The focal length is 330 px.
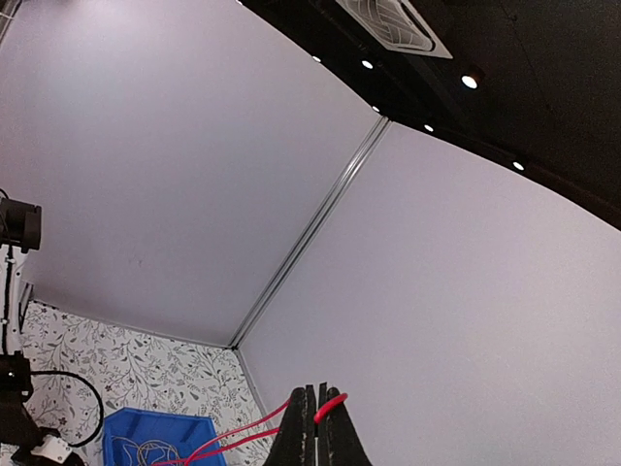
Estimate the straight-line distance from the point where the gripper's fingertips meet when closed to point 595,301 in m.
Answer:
0.606

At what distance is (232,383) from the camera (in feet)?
3.098

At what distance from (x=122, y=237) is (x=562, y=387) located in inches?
41.65

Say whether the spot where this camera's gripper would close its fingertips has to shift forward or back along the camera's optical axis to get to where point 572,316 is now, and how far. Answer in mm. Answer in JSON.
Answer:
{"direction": "forward", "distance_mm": 358}

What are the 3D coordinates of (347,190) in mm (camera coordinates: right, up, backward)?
(112, 123, -1015)

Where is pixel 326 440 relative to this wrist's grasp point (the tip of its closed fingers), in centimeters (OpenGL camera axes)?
(0.2, 0.3, 2.6)

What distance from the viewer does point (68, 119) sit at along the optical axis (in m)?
0.600

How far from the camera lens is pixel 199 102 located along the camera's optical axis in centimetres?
73.4

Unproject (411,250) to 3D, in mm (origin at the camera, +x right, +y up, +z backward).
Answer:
(242, -49, -773)

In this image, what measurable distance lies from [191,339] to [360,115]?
92.5 cm

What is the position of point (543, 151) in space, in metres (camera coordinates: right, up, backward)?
(2.837, 0.961, -3.281)

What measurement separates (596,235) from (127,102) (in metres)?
1.026

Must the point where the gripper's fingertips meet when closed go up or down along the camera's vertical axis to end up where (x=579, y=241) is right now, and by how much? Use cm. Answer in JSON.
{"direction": "up", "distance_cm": 3.3}

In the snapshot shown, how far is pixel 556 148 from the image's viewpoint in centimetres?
322.7

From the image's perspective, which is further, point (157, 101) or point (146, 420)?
point (157, 101)

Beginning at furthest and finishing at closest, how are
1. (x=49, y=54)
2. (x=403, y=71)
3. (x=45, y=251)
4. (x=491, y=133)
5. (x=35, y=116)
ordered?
(x=403, y=71), (x=491, y=133), (x=45, y=251), (x=35, y=116), (x=49, y=54)

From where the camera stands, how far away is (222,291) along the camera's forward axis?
103.1 centimetres

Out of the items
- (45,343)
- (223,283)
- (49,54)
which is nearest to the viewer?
(49,54)

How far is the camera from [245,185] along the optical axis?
0.896 metres

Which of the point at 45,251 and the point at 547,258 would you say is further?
the point at 45,251

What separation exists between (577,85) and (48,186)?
3.997m

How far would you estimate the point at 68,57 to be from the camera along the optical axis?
20.96 inches

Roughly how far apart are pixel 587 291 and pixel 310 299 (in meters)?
0.725

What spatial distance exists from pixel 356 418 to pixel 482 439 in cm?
31.2

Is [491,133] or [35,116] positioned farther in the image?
[491,133]

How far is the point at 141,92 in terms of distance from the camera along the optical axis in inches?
25.85

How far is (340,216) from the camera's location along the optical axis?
996 mm
